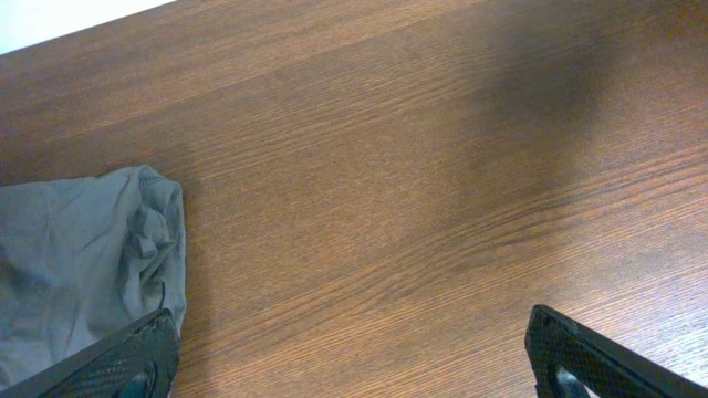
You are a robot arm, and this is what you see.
fingertips to the grey garment located at (92, 230) under 50 centimeters? True or false? true
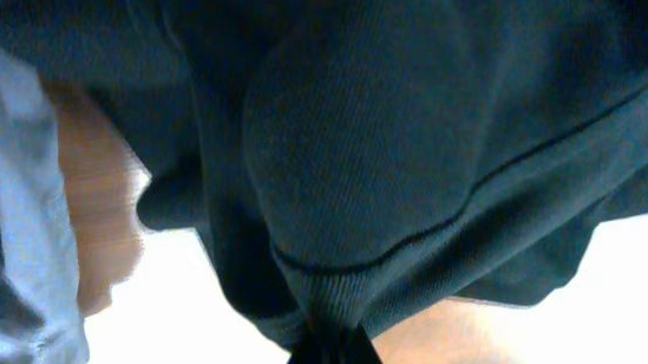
fingertips to the grey garment located at (24, 348) under 21 centimeters? True or false? true
